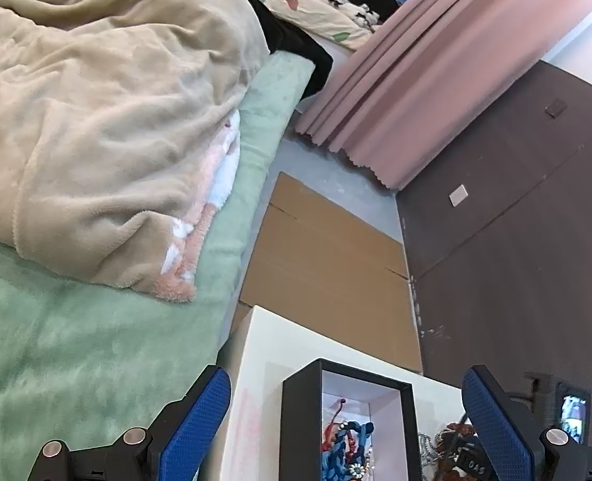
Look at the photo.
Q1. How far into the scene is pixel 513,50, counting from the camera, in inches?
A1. 42.8 inches

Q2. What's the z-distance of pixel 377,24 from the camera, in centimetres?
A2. 128.8 centimetres

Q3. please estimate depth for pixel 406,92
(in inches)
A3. 54.1 inches

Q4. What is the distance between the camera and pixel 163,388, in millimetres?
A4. 214 millimetres

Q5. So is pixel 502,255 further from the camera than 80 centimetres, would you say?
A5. Yes

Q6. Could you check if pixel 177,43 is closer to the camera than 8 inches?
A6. No

